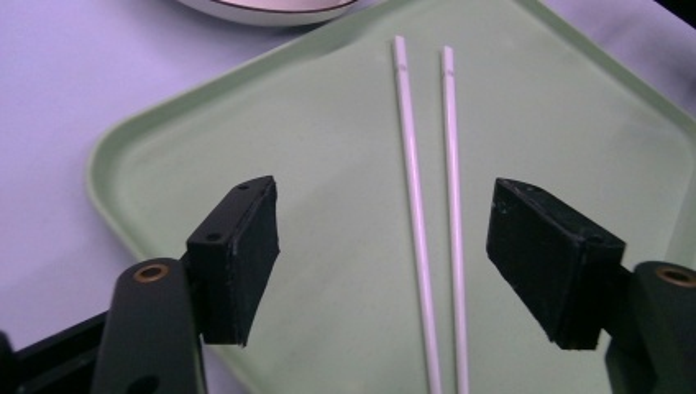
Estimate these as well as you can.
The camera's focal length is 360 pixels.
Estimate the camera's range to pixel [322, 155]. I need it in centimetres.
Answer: Roughly 19.4cm from the viewpoint.
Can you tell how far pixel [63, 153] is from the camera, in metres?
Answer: That's 0.161m.
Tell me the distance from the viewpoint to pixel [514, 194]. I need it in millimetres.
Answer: Pixel [514, 194] sits about 93mm away.
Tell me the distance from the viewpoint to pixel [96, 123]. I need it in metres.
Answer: 0.172m.
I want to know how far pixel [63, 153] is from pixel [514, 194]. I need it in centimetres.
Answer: 18.8cm or so.
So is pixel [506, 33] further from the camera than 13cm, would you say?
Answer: Yes.
